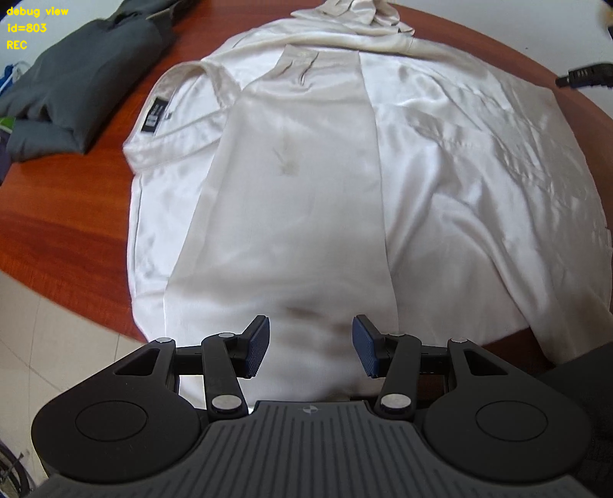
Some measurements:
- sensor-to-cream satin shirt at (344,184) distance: 0.257 metres
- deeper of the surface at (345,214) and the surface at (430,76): the surface at (430,76)
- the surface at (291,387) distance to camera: 0.194 metres
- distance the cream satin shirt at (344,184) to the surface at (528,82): 0.486 metres
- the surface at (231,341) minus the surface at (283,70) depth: -0.207 metres
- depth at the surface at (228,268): 0.227 metres
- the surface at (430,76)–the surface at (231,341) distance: 0.410 metres
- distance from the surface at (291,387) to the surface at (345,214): 0.149 metres
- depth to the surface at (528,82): 0.361 metres
